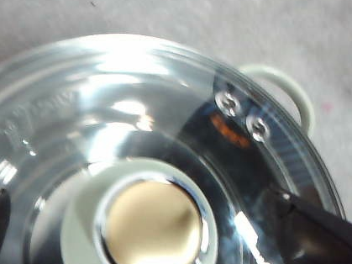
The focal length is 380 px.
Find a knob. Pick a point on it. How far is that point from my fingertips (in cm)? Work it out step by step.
Where the fingertips would meet: at (138, 199), depth ≈ 13.3 cm
Knob: at (145, 235), depth ≈ 15.0 cm
Ahead = object depth − fingertip depth = 15.0 − 13.3 = 1.7 cm
Right of the fingertips ≈ 0.3 cm
Down from the fingertips ≈ 1.8 cm
Distance = √(ahead² + right² + down²) = √(1.7² + 0.3² + 1.8²) = 2.5 cm
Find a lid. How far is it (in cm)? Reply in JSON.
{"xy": [33, 139], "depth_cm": 25.2}
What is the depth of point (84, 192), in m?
0.18
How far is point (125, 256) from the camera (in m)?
0.15
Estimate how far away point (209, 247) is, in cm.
15.8
